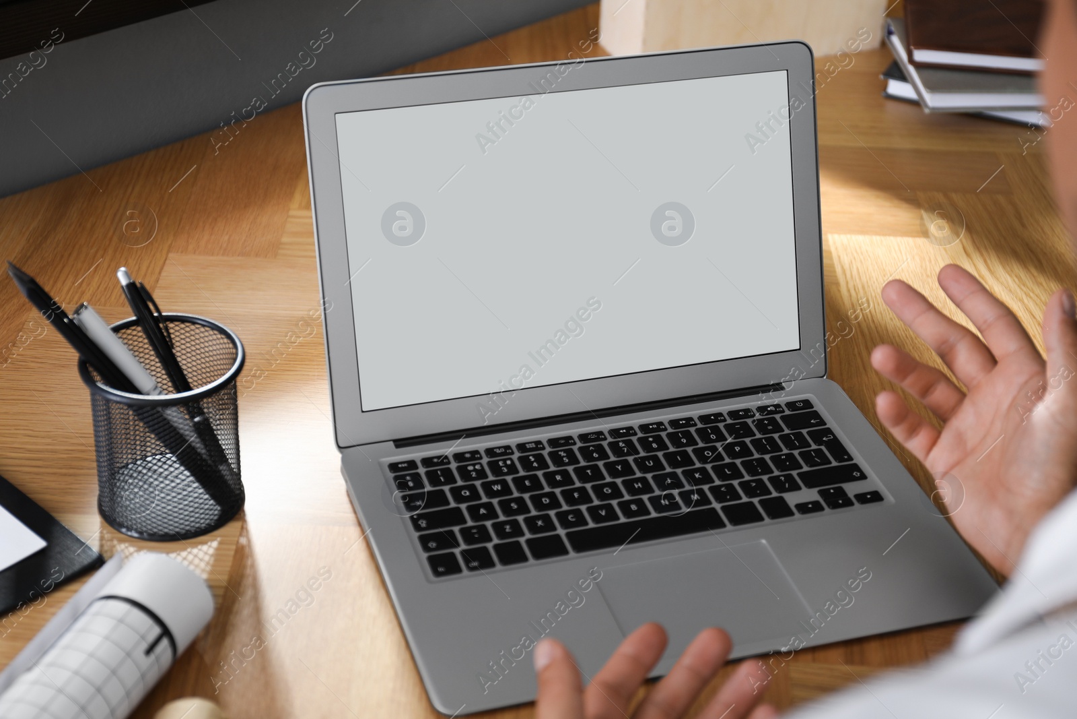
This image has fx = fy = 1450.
What's the span of the laptop hinge along its longest direction in meters? Digits only.
Answer:
0.241
The mesh pencil holder width in meters? Digits only.
Answer:
0.083
Longest visible extent of the laptop screen bezel in meters? Digits only.
Answer:
0.310
How far is the mesh pencil holder from me, looking through this camera in meters? Digits only.
Answer:
0.800
